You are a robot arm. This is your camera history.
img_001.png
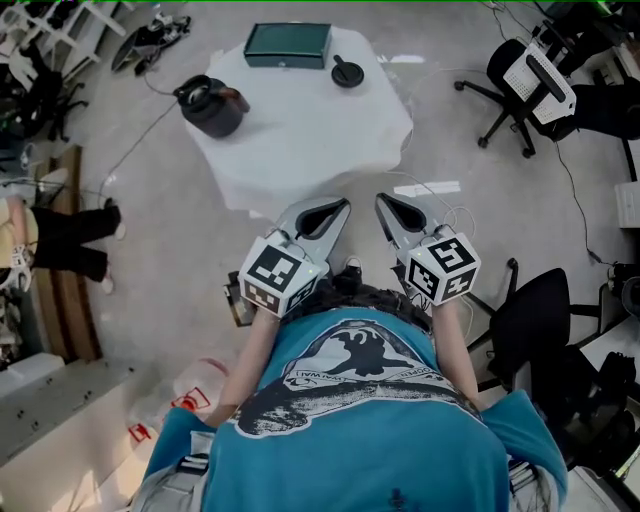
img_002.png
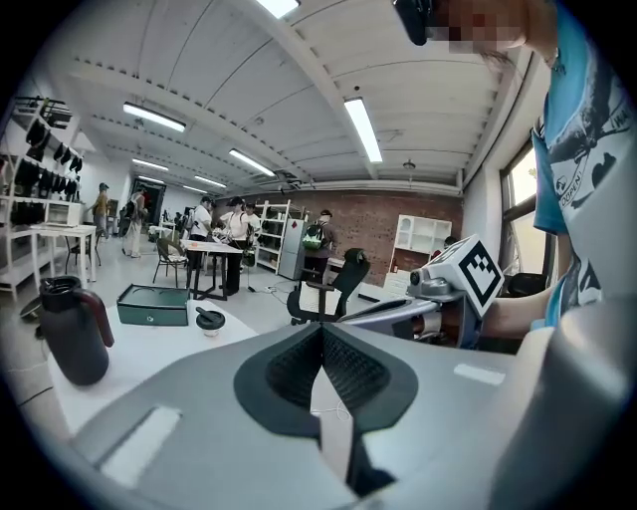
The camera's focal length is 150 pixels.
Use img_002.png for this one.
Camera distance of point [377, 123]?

1.67 metres.

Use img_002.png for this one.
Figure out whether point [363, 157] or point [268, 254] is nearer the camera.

Point [363, 157].

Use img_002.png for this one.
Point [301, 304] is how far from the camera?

1.30 metres.

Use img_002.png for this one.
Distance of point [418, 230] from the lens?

2.75 metres.

